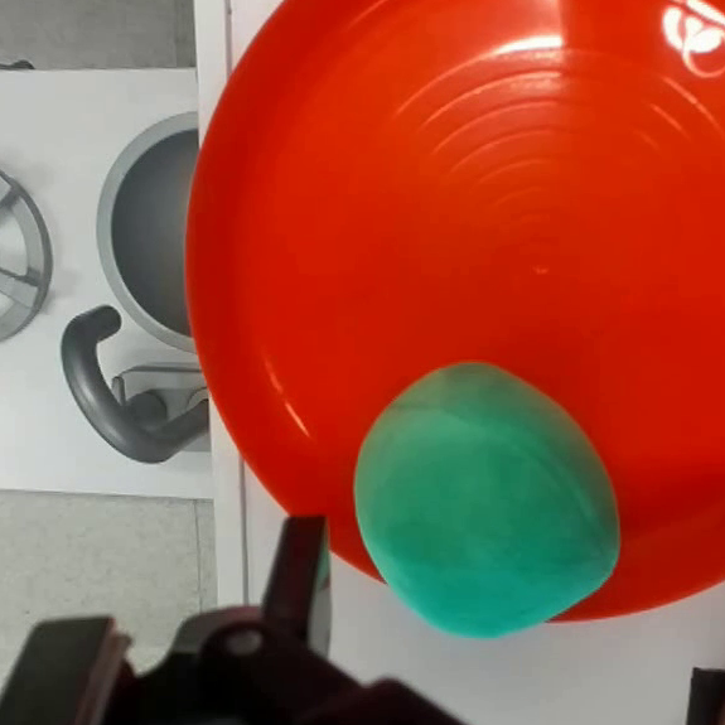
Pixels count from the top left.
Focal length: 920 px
Does a 10 centimetres opening suffice to grasp the green plushie across its width? Yes
the green plushie or the orange plate nearer to camera The green plushie
